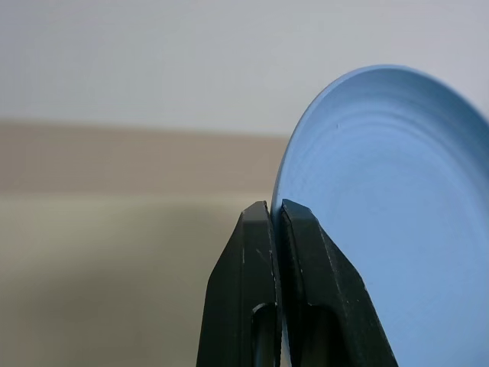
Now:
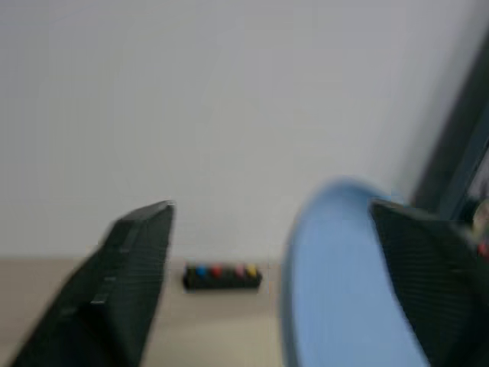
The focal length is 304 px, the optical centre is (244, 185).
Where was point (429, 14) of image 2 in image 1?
out of view
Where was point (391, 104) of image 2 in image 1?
out of view
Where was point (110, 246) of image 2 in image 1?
on the gripper
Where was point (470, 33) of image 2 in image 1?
out of view
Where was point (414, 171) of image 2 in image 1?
out of view
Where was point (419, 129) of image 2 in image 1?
out of view
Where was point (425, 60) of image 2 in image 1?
out of view
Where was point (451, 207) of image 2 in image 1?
out of view
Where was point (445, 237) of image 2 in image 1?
on the gripper
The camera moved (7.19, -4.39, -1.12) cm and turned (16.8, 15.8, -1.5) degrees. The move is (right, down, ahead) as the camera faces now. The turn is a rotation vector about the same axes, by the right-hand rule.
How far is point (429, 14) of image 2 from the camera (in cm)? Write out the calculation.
Match in image 1: out of view, so can't triangulate
Depth by eye ≈ 75.2 cm
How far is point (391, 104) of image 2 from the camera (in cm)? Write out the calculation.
Match in image 1: out of view, so can't triangulate
Depth by eye ≈ 79.3 cm
